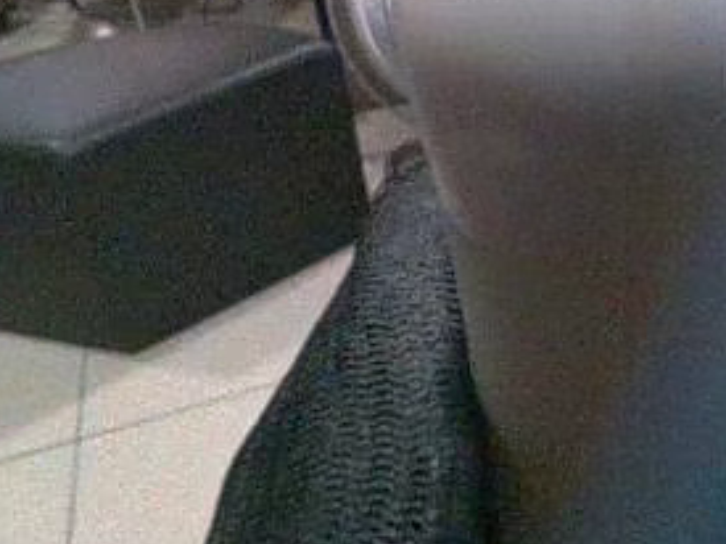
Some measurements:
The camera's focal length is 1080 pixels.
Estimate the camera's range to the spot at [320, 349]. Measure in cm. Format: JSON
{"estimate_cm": 7.0}
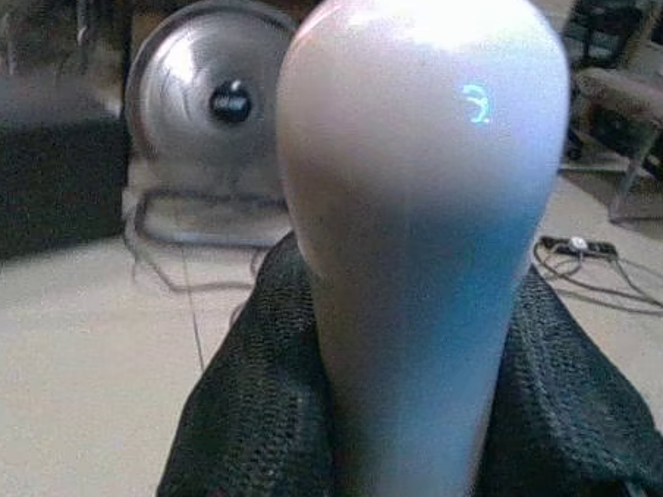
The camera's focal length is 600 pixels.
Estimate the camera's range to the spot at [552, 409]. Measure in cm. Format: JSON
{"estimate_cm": 6.1}
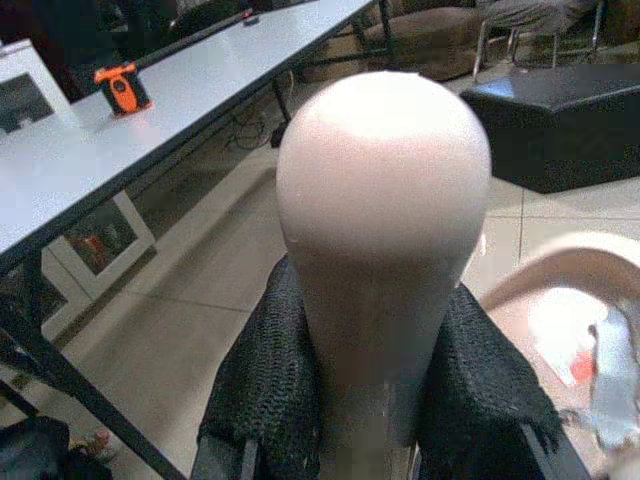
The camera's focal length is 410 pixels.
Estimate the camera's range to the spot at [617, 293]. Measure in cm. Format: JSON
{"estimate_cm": 48.5}
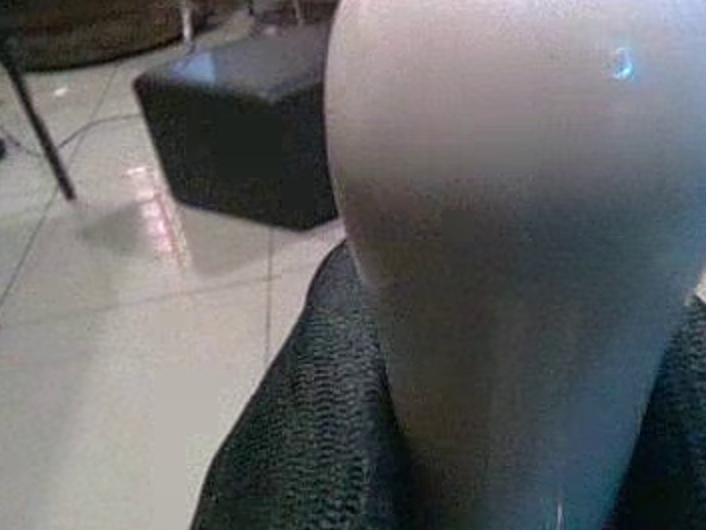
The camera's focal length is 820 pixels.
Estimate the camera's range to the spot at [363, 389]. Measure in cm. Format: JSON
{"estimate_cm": 6.6}
